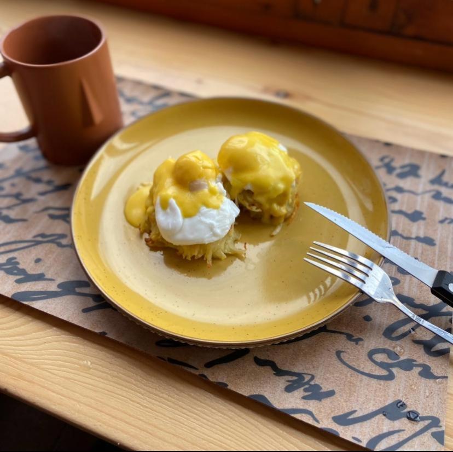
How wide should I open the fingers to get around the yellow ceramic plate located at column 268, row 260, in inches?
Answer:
10.8 in
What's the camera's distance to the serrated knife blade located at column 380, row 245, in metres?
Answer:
The depth is 0.589 m.
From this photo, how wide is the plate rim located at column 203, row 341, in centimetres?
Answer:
About 24.3 cm, judging by the image.
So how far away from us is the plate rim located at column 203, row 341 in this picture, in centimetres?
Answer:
The depth is 54.4 cm.
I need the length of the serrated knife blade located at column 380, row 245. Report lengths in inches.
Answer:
Maybe 4.8 in.
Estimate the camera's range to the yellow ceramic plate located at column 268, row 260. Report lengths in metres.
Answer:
Roughly 0.613 m from the viewpoint.
